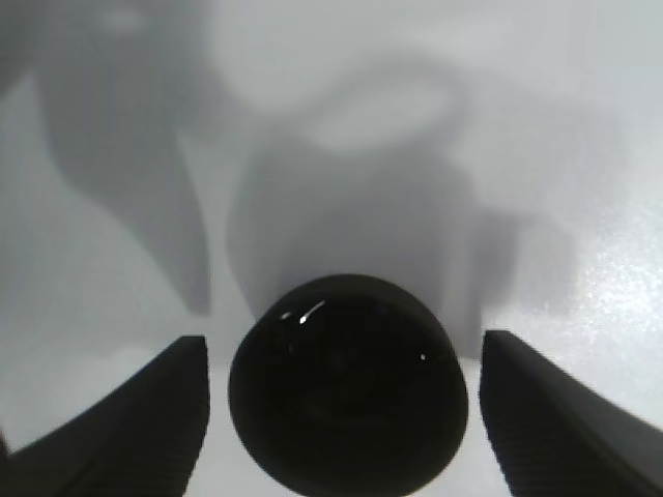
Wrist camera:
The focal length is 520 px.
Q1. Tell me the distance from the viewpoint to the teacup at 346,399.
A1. About 114 mm.

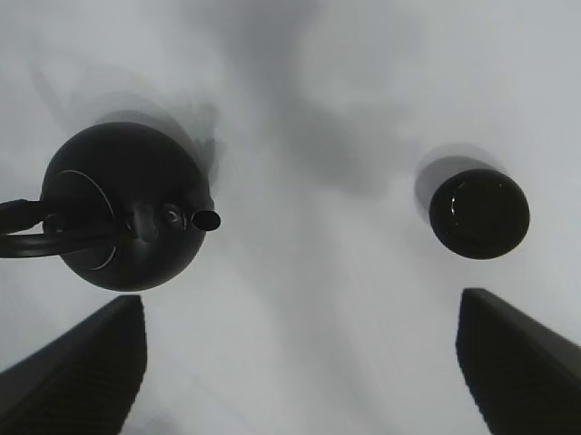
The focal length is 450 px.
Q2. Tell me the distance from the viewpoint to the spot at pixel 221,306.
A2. About 341 mm.

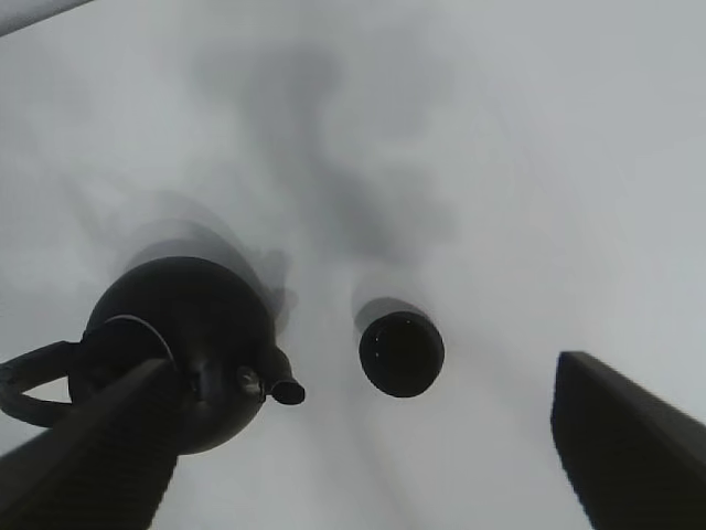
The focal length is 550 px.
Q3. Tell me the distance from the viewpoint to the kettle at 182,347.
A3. About 281 mm.

